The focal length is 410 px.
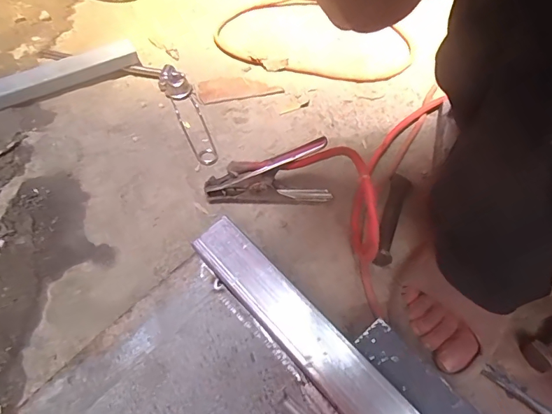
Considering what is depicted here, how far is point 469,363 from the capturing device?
0.416 metres

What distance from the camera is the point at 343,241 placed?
20.21 inches

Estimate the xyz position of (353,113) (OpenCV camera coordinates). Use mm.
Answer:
(123, -148, 647)

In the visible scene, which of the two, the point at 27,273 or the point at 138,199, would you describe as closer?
the point at 27,273

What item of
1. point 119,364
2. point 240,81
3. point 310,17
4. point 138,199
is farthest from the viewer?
point 310,17

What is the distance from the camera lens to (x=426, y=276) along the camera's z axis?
460mm

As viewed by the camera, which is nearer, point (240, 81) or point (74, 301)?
point (74, 301)

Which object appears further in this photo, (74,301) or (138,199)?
(138,199)

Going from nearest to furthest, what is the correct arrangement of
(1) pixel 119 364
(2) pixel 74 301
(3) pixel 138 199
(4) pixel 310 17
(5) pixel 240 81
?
(1) pixel 119 364 < (2) pixel 74 301 < (3) pixel 138 199 < (5) pixel 240 81 < (4) pixel 310 17

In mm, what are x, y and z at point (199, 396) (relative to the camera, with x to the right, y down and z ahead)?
(-71, 176, 380)

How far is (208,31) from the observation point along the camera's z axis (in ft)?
2.431

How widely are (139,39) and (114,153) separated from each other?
0.250 meters

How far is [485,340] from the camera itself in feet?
1.381

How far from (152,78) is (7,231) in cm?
32.2

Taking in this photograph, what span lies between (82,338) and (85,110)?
1.163 ft

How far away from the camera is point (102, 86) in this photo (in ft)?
2.145

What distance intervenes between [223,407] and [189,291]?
119mm

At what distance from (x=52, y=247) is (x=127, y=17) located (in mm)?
476

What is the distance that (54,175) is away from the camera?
0.549 meters

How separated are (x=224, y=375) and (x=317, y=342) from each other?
9.4cm

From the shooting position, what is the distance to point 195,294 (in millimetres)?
428

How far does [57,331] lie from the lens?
0.440 metres

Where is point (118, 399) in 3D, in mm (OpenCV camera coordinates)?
(-148, 181, 386)
